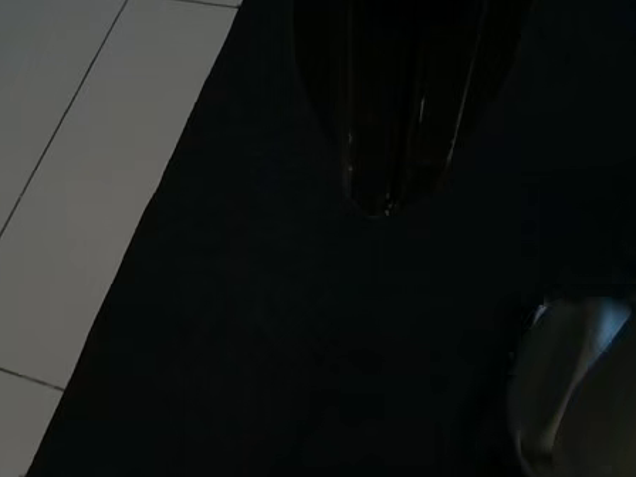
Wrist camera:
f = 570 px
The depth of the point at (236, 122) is 77 centimeters.
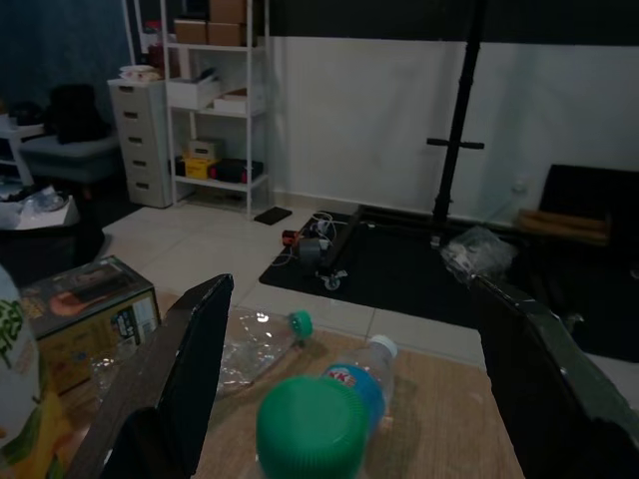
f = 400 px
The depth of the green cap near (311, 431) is 11 centimeters.
